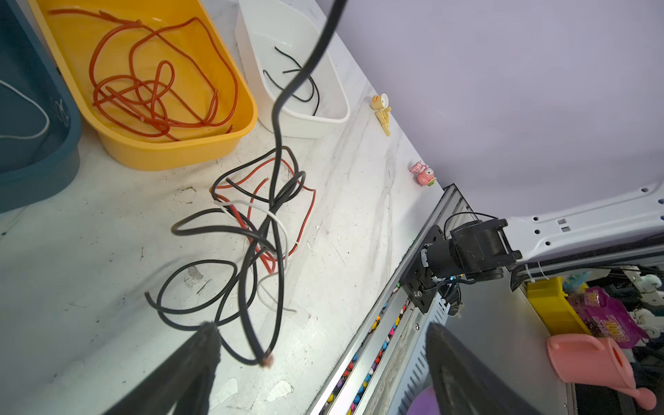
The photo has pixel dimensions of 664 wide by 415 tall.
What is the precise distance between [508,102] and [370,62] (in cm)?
37.1

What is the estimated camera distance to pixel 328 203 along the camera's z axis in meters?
0.390

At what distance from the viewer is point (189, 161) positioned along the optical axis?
0.881 feet

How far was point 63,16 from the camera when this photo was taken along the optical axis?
0.874ft

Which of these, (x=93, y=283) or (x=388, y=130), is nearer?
(x=93, y=283)

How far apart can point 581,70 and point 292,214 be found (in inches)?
24.33

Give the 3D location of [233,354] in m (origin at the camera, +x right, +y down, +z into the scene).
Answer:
(-0.094, 0.144, 0.239)

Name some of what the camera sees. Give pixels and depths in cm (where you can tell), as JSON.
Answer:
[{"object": "yellow bin", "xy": [172, 154], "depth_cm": 23.6}, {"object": "white bin", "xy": [305, 125], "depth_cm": 36.5}, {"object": "black cable", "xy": [278, 107]}]

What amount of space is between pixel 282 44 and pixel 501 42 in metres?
0.474

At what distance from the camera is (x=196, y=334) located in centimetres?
8.1

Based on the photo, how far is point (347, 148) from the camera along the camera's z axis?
1.559 ft

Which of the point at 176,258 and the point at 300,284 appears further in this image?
the point at 300,284

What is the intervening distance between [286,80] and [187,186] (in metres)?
0.278

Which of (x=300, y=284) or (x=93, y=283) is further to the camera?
(x=300, y=284)

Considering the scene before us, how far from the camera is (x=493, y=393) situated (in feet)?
0.207

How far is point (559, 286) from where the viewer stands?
2.050 feet

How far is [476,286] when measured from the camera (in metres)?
0.544

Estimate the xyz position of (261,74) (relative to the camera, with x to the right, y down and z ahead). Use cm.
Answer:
(-8.8, -16.7, 32.2)
